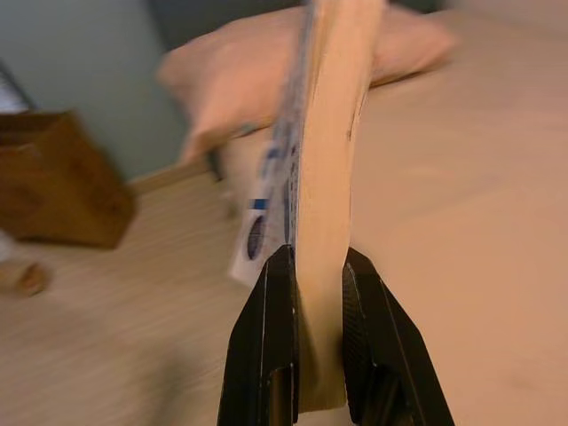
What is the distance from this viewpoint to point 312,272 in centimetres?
8.0

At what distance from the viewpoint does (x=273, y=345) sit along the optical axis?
0.217 feet

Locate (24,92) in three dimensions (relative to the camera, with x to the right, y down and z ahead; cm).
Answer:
(-69.0, -30.8, 95.0)

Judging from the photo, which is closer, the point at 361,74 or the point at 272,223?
the point at 361,74

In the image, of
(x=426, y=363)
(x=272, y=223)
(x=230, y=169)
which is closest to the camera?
(x=426, y=363)

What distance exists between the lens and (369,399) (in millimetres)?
68

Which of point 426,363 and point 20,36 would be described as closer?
point 426,363

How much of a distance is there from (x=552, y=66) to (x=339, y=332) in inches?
38.22

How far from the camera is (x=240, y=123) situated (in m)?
0.76

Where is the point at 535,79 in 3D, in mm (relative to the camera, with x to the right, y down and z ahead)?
(535, -277, 767)

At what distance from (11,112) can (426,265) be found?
1.11 m

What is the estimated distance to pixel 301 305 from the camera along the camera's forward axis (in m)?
0.08

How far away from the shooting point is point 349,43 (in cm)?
8.0

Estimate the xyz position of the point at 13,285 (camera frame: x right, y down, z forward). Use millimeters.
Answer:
(-773, 218, 1021)

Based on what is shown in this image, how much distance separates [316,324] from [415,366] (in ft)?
0.07

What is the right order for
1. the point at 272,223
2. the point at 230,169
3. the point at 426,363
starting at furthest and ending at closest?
the point at 230,169, the point at 272,223, the point at 426,363

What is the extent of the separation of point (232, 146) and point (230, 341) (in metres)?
0.72

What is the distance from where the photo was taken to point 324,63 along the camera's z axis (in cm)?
8.1

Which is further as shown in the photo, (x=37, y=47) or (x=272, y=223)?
(x=37, y=47)

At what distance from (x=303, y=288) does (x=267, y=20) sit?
89.7cm

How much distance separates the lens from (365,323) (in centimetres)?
6.9

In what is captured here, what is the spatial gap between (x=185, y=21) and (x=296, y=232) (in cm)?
97.2

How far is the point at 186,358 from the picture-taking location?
85.5cm
